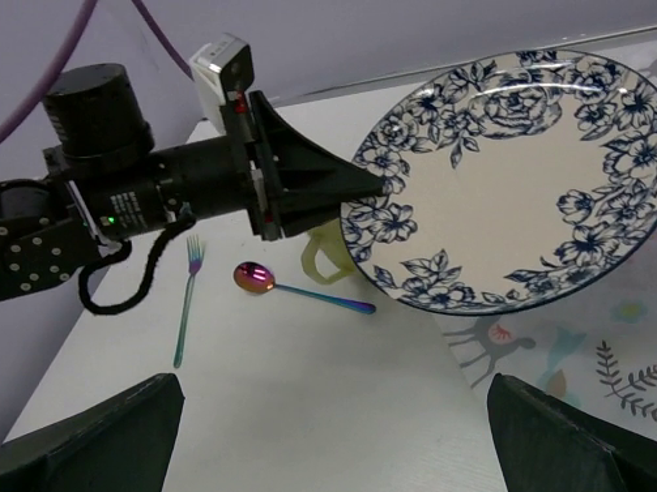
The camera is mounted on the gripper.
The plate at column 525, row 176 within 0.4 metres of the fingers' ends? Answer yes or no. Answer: Yes
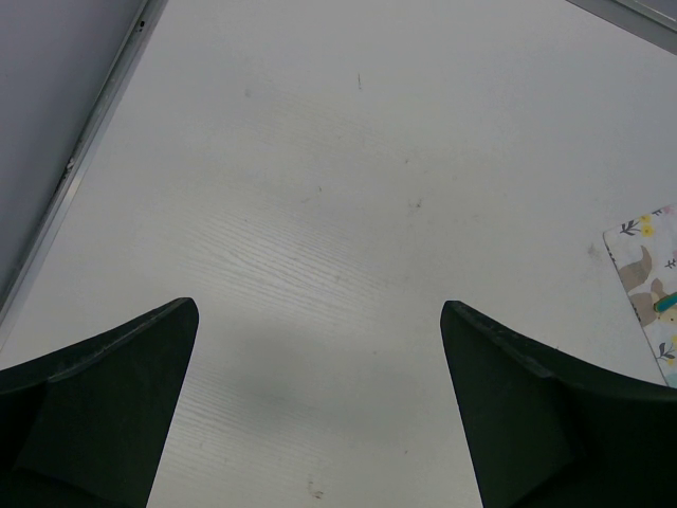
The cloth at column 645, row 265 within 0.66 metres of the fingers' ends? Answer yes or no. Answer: Yes
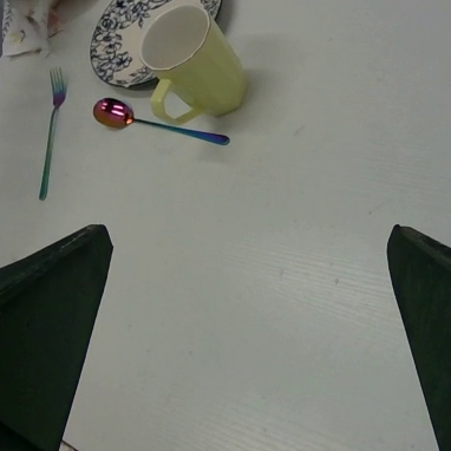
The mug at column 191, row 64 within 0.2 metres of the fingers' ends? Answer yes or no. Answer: No
